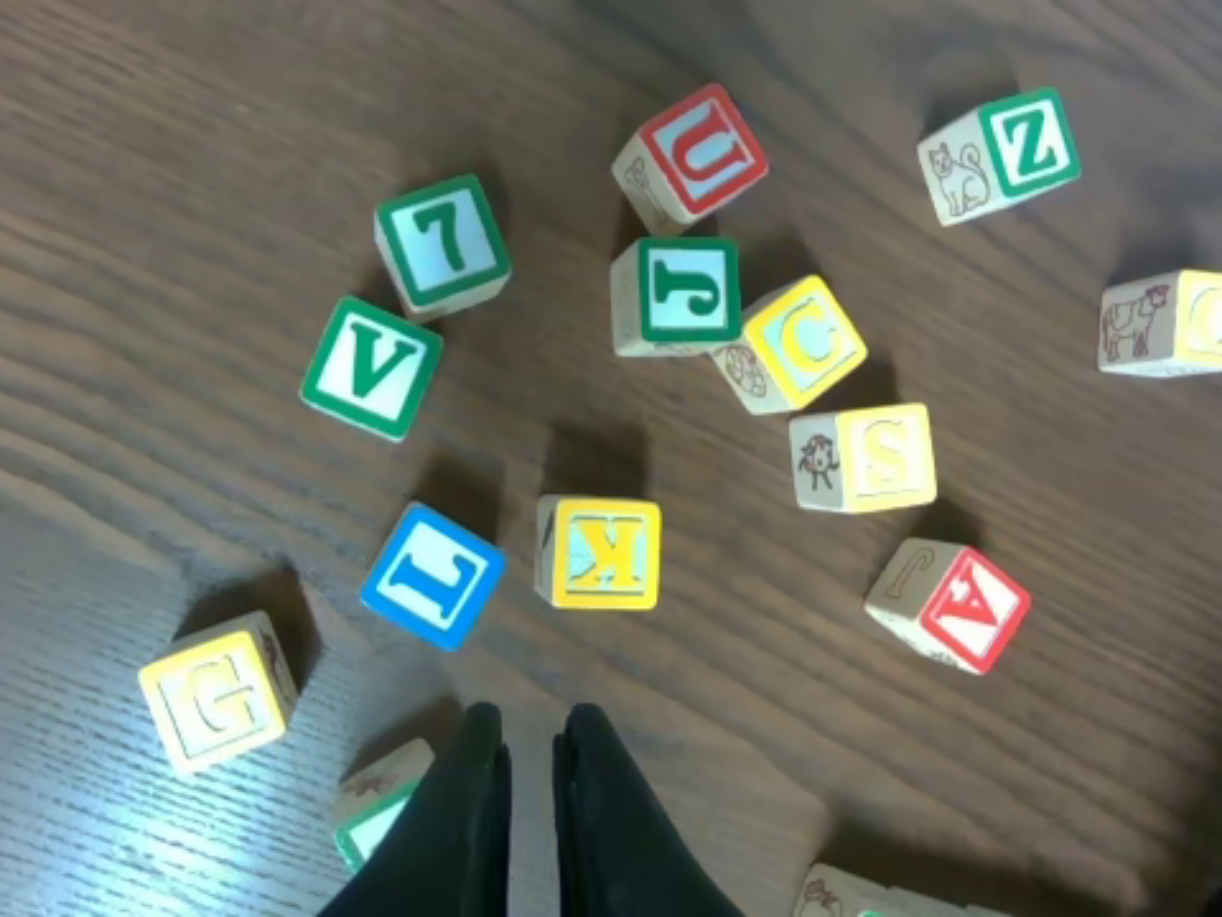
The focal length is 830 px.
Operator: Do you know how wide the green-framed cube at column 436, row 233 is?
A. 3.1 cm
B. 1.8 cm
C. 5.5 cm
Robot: A
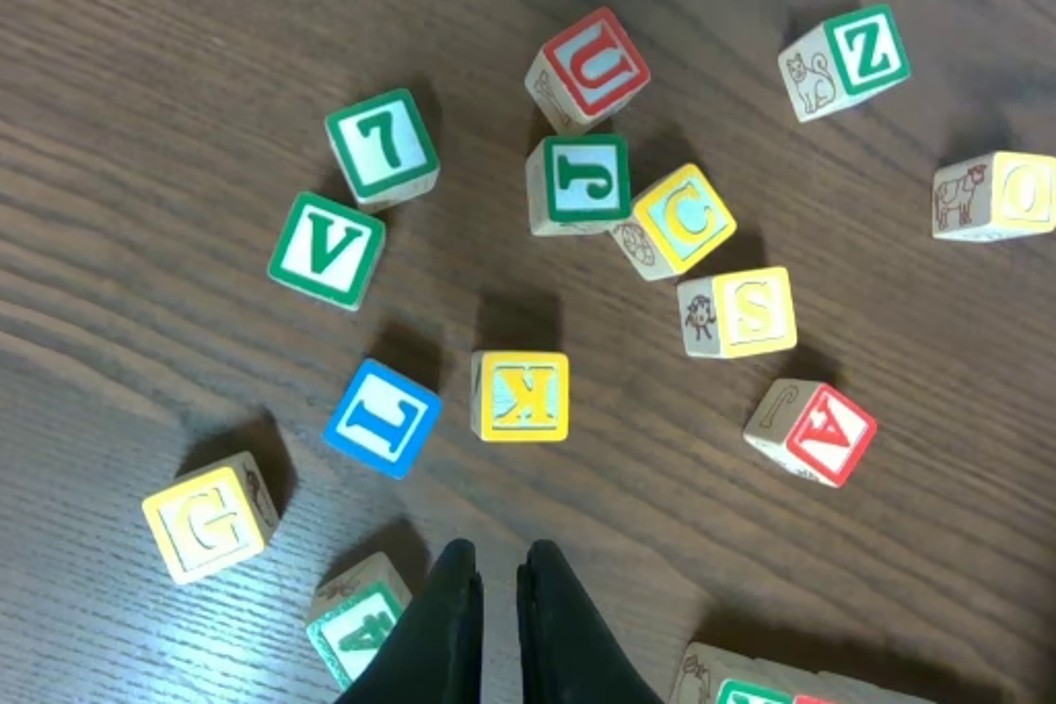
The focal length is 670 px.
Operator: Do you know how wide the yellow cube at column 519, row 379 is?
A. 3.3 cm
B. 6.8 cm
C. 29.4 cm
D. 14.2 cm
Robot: A
